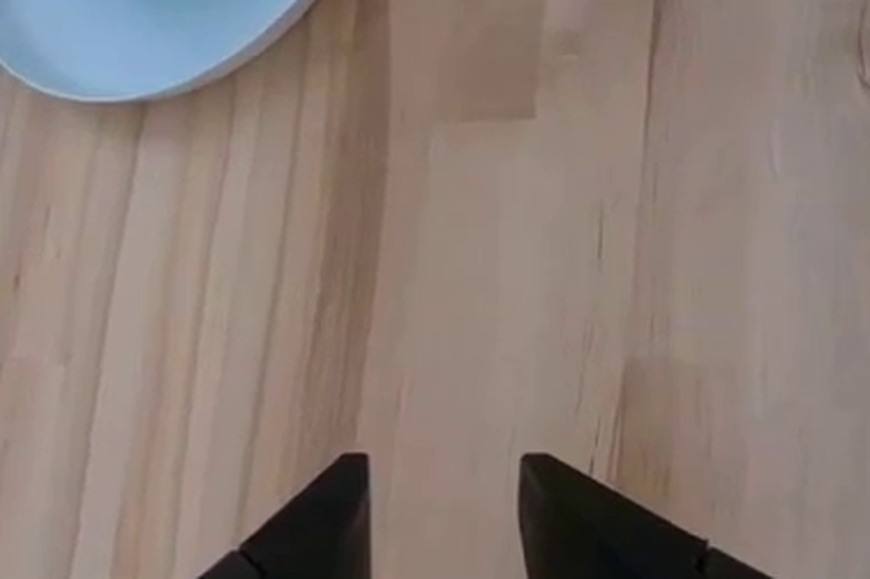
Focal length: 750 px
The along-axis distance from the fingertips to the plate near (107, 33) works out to 352mm.
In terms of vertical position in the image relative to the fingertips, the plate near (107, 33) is further up.
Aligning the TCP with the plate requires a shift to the left.
